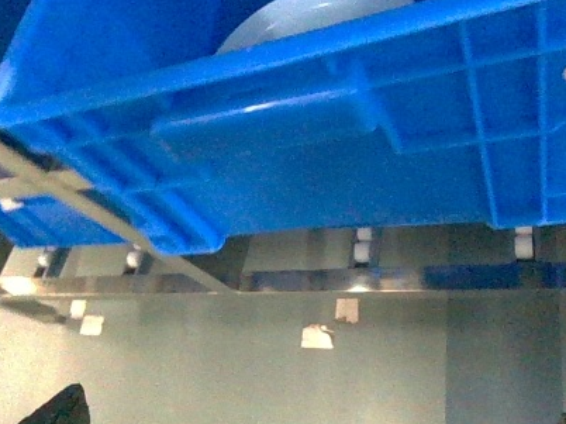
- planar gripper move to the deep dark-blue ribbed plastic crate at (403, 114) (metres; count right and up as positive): [+0.049, +0.009]
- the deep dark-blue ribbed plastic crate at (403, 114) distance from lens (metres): 0.255
